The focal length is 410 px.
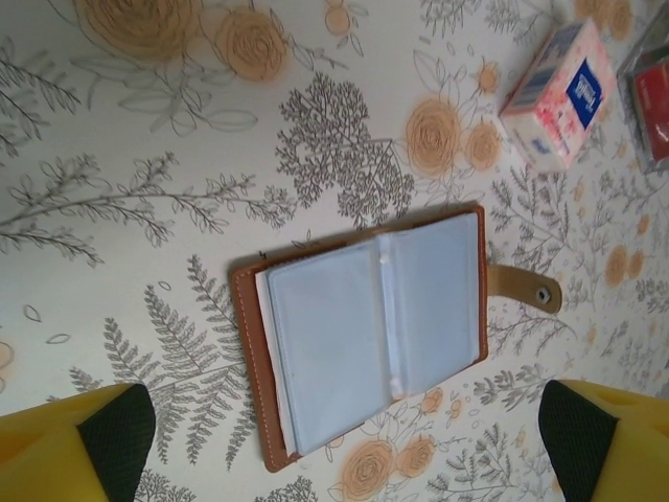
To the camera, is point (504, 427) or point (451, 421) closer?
point (451, 421)

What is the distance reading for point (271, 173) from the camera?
6.85 inches

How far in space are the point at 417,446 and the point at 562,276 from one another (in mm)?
175

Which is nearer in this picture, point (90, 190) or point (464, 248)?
point (90, 190)

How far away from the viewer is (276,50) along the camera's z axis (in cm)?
16.6

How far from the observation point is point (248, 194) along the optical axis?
17.0cm

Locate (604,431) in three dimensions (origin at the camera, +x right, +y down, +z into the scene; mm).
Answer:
(47, 32, 72)

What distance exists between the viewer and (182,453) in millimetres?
175

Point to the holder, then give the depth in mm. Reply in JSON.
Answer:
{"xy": [371, 335], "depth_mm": 207}

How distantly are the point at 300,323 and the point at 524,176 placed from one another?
0.606 ft

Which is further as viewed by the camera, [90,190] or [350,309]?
[350,309]

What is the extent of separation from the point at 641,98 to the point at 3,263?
0.409 m

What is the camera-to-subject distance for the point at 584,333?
35.8 centimetres

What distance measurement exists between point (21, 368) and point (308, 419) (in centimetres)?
11.7

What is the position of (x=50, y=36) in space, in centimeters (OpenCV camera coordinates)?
(-9.0, -6.8, 12.6)

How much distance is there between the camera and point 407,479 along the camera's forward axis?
0.855 feet

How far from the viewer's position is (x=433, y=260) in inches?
8.62

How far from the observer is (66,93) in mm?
131
